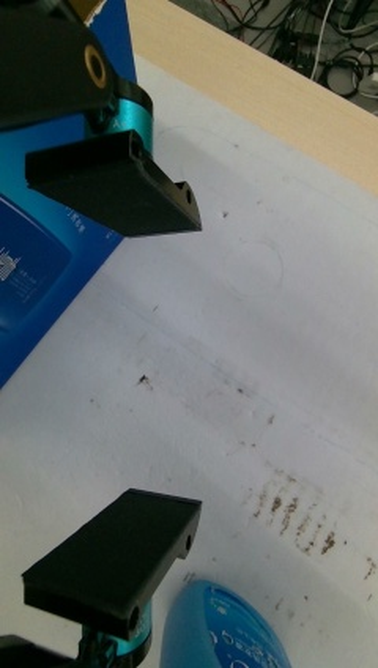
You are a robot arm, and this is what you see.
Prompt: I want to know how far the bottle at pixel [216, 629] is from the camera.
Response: 19.0 cm

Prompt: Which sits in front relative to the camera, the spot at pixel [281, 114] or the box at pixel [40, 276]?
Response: the box at pixel [40, 276]

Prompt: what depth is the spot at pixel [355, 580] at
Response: 24.1 cm

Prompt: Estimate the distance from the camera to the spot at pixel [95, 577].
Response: 7.3 cm

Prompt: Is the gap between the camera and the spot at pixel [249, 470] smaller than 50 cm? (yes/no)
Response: yes

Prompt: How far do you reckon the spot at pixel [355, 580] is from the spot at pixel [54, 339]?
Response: 28.5 cm

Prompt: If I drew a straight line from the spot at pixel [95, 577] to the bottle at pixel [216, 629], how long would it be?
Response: 16.7 cm

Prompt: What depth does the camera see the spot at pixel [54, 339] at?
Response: 27.3 cm

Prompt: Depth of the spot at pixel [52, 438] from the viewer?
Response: 26.0 cm

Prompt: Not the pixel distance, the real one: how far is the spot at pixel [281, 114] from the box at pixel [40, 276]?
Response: 28.5 cm

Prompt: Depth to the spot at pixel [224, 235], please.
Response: 29.1 cm

